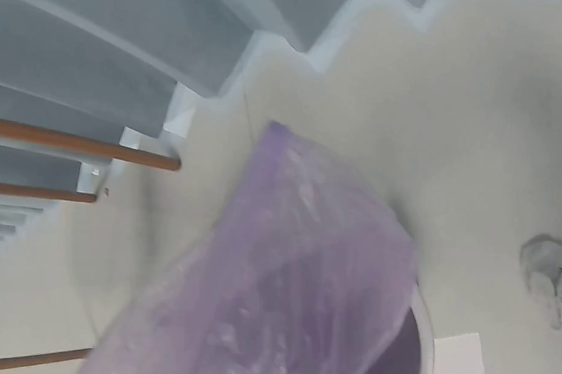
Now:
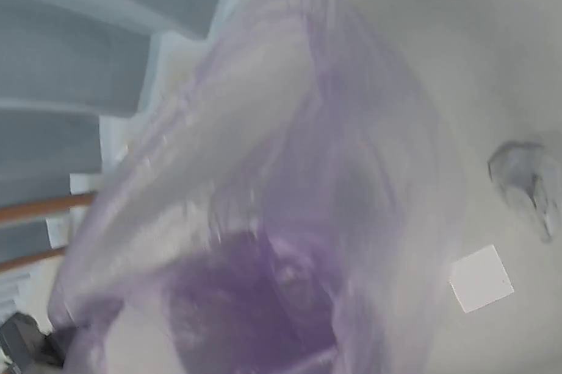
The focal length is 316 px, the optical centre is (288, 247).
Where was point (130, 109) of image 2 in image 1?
[211, 90]
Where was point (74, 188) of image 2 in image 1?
[124, 141]
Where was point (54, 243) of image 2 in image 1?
[81, 188]
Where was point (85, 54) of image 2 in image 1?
[193, 23]
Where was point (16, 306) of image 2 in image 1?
[16, 235]
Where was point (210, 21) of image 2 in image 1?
[316, 37]
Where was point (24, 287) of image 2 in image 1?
[31, 219]
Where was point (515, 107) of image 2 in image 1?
[558, 205]
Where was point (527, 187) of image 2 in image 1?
[553, 276]
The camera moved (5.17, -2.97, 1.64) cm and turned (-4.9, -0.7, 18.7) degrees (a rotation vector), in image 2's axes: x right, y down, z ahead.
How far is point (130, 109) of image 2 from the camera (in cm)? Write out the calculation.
In image 1: (211, 90)
Lens distortion: too large to triangulate
Estimated depth ≈ 50.6 cm
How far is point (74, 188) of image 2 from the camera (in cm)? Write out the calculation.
In image 1: (124, 141)
Lens distortion: too large to triangulate
Estimated depth ≈ 68.5 cm
